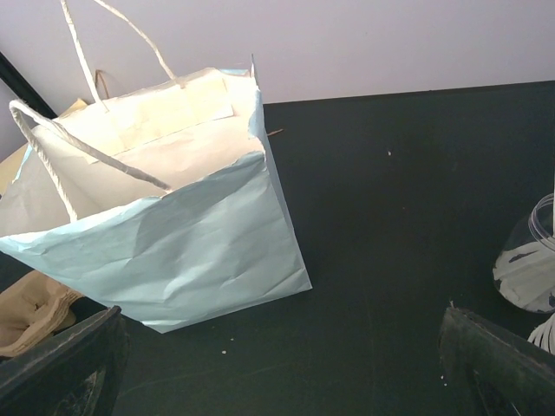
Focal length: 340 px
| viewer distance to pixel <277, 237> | 0.330m. |
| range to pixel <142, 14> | 0.620m. |
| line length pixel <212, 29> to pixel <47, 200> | 0.464m. |
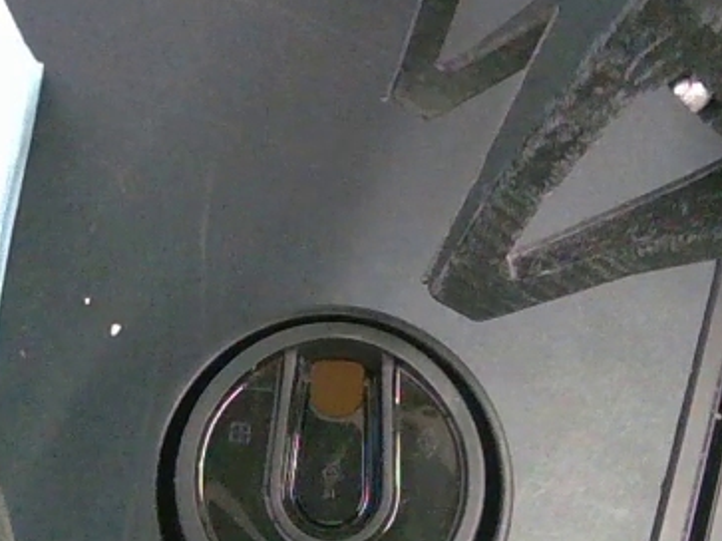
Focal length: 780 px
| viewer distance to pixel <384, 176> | 0.350m. |
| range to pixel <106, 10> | 0.375m. |
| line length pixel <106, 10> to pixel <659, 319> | 0.293m. |
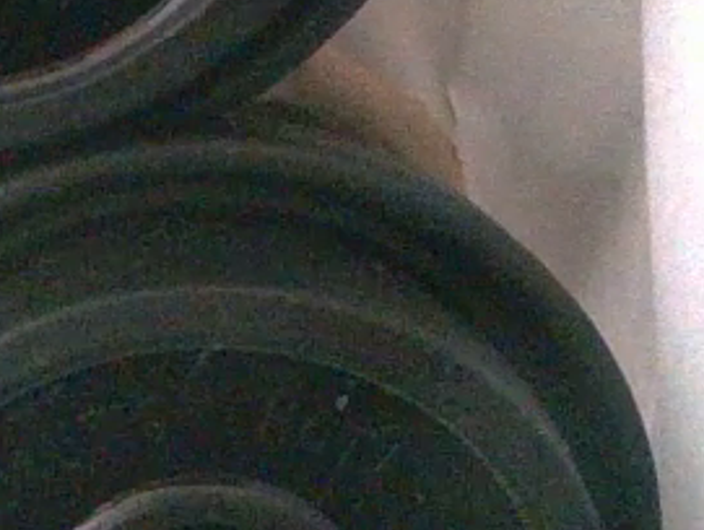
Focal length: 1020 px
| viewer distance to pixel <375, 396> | 0.085m. |
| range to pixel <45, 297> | 0.082m. |
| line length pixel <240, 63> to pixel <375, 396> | 0.033m. |
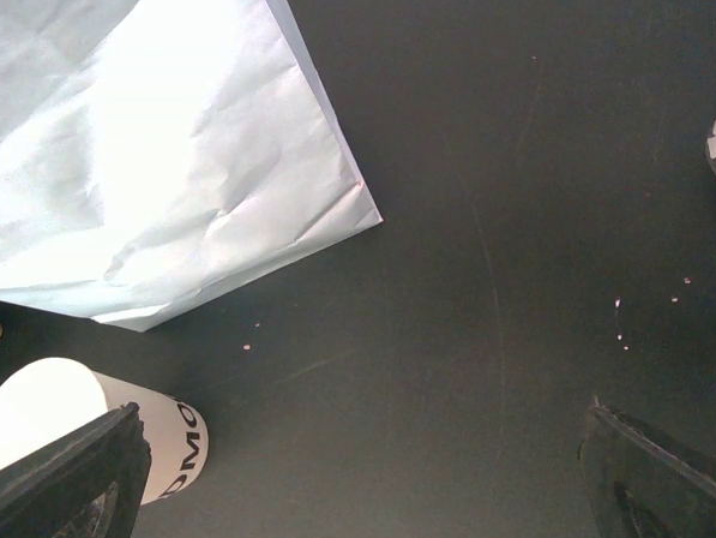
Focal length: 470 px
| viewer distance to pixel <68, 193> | 0.191m. |
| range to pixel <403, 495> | 0.278m. |
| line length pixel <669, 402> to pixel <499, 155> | 0.188m. |
